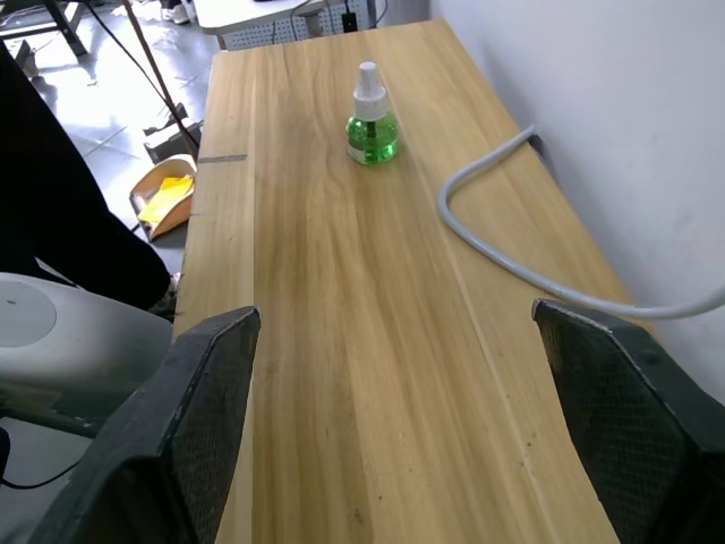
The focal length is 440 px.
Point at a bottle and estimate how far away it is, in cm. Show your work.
Pixel: (374, 124)
Opposite edges: (372, 62), (372, 163)
Span in the image = 163 - 62 = 101 px
Physical span ~ 8.0 cm
Distance = focal length * physical span / span in the image = 440 * 8.0 / 101 = 34.9 cm
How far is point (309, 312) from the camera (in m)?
0.293
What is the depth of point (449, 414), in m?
0.242
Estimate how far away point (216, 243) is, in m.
0.342
